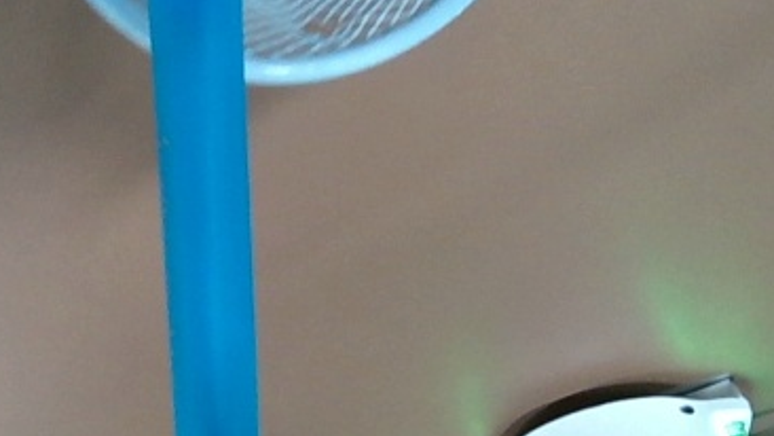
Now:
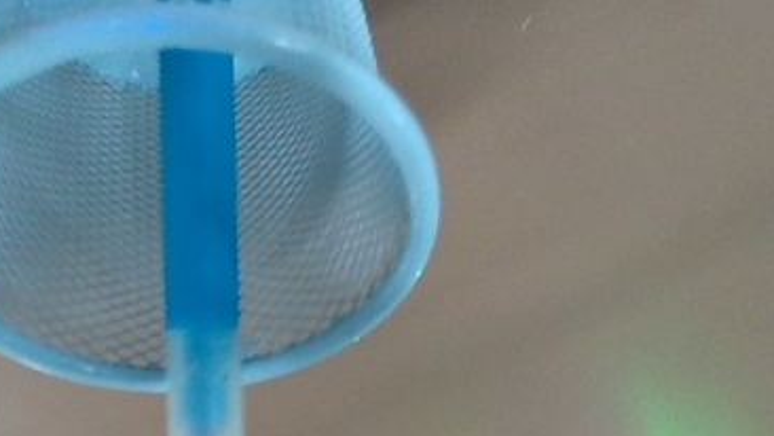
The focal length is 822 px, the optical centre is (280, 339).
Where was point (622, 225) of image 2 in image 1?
[658, 24]
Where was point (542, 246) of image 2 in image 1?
[577, 48]
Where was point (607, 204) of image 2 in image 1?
out of view
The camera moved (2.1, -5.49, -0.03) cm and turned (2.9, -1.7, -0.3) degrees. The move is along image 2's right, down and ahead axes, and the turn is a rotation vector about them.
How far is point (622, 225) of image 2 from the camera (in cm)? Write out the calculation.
In image 1: (658, 24)
Lens distortion: small
Without the rotation = (658, 24) rotated by (-2.9, 1.7, 0.3) degrees = (682, 69)
Shift in y = 69 - 225 = -156 px
Pixels from centre = 69 - 339 = -270 px
Depth = (focal length × move down - pixels from centre × move ahead) / shift = (822 × (-5.49) - (-270) × (-0.03)) / (-156) = (-4512.78 - 8.1) / (-156) = -4520.88 / (-156) = 29.0 cm
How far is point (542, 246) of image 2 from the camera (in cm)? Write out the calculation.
In image 1: (577, 48)
Lens distortion: small
Without the rotation = (577, 48) rotated by (-2.9, 1.7, 0.3) degrees = (601, 93)
Shift in y = 93 - 246 = -153 px
Pixels from centre = 93 - 339 = -246 px
Depth = (focal length × move down - pixels from centre × move ahead) / shift = (822 × (-5.49) - (-246) × (-0.03)) / (-153) = (-4512.78 - 7.38) / (-153) = -4520.16 / (-153) = 29.5 cm
